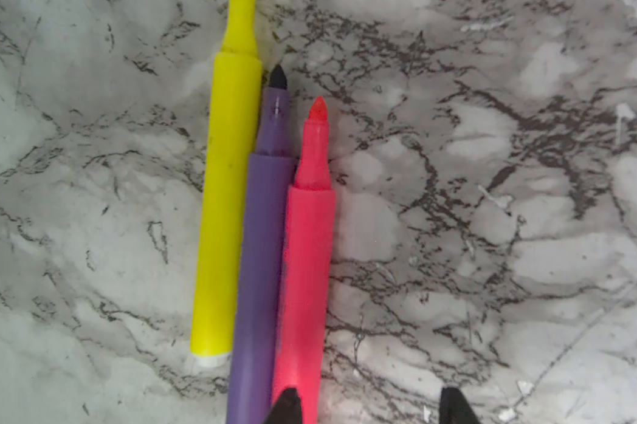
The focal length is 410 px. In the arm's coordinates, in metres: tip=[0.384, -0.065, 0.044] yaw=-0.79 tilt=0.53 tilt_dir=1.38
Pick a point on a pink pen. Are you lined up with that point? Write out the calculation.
Pink pen: pixel (305, 271)
Where the gripper would land: (401, 339)
Gap right in the image ≈ -0.027 m
Gap up in the image ≈ 0.021 m
Image right, in the arm's axes = (cos(yaw), sin(yaw)) = (cos(-0.79), sin(-0.79)) = (0.704, -0.710)
Image up, in the arm's axes = (-sin(yaw), cos(yaw)) = (0.710, 0.704)
Move = gap right × image right + gap up × image up = -0.027 × (0.704, -0.710) + 0.021 × (0.710, 0.704) = (-0.004, 0.034) m
Goal = tip + move = (0.384, -0.065) + (-0.004, 0.034) = (0.380, -0.031) m
Length of the move = √((-0.004)² + 0.034²) = 0.034 m
Lined up (within 0.02 m)? 0.034 ≥ 0.02, so no
